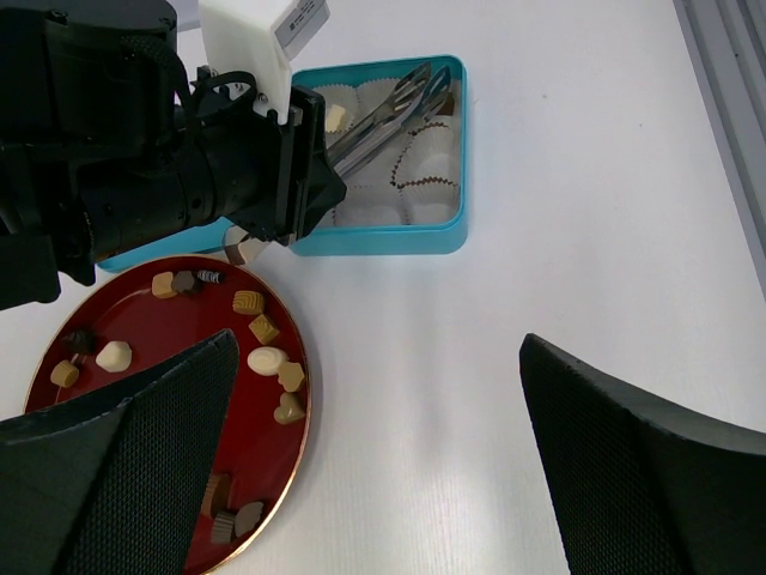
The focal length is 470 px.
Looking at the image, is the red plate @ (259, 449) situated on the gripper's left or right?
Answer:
left
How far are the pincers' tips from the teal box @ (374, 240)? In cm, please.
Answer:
28.2
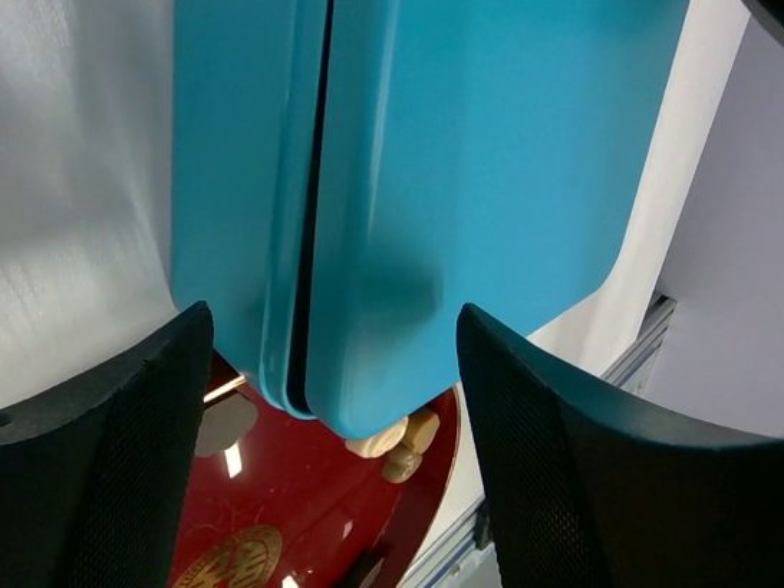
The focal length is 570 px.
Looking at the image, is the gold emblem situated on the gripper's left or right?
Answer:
left
